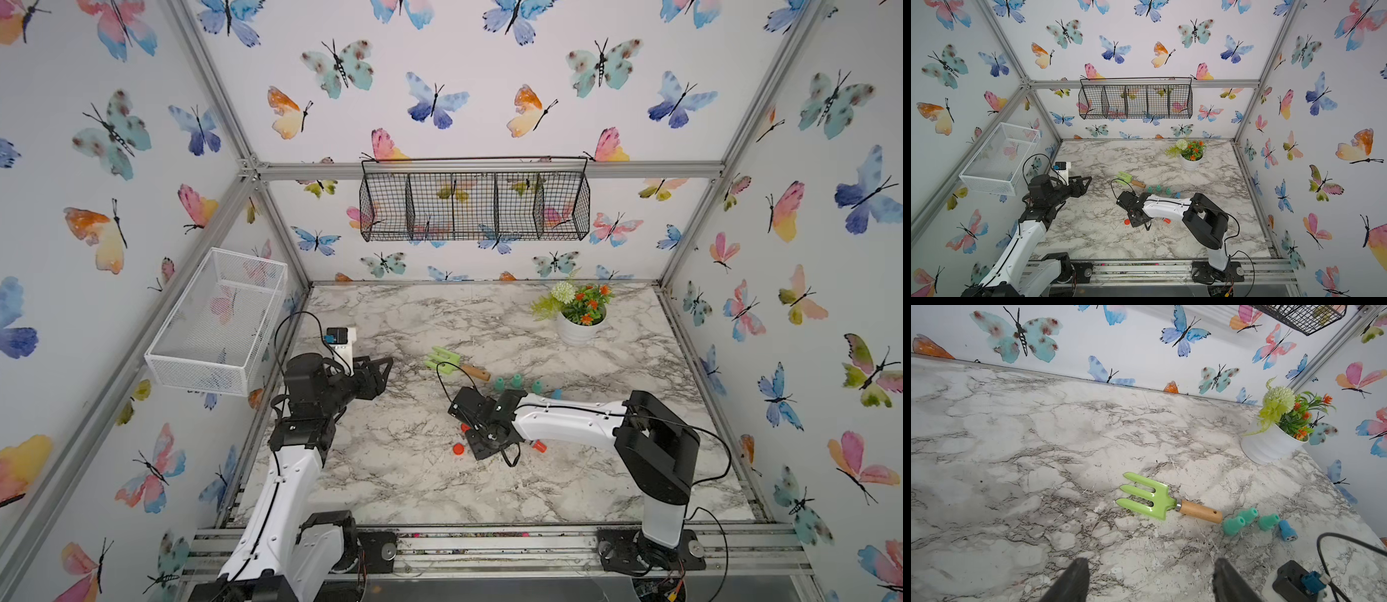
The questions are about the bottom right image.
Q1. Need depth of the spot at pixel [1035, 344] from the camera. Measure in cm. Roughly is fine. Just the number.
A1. 42

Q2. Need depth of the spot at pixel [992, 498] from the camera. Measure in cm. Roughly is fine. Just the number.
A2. 27

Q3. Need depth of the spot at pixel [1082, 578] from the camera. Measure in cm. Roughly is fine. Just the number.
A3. 9

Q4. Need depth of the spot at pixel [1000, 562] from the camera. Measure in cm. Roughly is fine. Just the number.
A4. 24

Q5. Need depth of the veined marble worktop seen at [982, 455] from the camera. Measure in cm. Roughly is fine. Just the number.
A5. 30

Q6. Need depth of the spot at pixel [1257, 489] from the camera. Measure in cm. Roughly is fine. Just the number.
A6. 49

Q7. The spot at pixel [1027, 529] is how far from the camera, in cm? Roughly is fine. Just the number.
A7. 27

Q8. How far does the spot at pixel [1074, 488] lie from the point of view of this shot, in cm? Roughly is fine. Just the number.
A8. 32

